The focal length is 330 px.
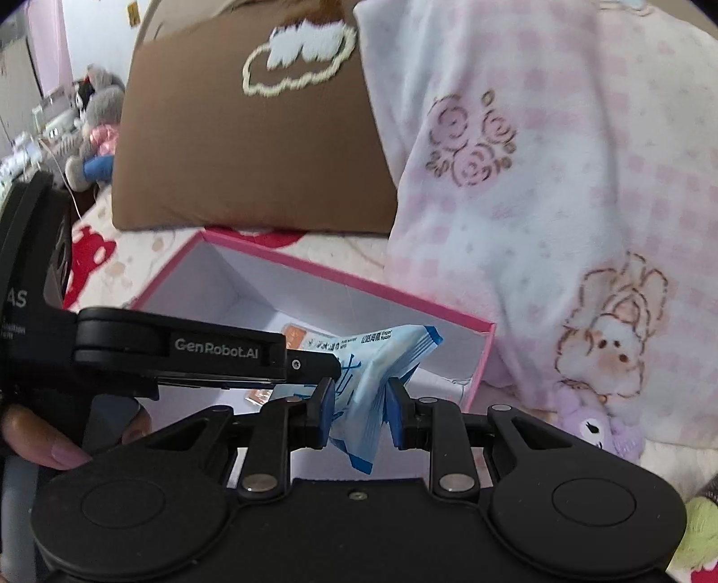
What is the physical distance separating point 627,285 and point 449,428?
20.9 cm

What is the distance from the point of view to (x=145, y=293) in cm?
26.6

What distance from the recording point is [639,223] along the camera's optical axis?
172mm

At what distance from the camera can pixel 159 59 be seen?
14.61 inches

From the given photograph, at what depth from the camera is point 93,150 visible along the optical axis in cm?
71.6

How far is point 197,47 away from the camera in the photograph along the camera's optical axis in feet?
1.093

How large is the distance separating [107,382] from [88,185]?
3.652 ft

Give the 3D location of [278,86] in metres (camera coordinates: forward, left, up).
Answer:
(0.293, 0.085, 0.242)

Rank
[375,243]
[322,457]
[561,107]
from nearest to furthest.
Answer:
[561,107] < [322,457] < [375,243]

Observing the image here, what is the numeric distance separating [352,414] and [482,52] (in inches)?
9.50

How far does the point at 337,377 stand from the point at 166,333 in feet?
0.255

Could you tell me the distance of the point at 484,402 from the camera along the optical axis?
0.911 ft

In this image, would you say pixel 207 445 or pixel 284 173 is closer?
pixel 207 445

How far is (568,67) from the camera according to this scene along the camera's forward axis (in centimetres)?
14.5

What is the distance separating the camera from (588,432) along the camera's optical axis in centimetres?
20.7

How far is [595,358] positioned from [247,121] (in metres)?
0.425

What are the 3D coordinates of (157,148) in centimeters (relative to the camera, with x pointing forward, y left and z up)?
(40.2, 31.1, 25.1)

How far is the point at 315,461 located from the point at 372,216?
0.832ft

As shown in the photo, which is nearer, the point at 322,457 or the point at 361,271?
the point at 322,457

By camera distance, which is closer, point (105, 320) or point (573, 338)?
point (105, 320)

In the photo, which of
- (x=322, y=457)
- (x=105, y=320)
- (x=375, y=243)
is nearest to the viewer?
(x=105, y=320)

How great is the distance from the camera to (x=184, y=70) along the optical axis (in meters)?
0.347

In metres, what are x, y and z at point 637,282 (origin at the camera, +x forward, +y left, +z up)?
(0.183, -0.208, 0.022)
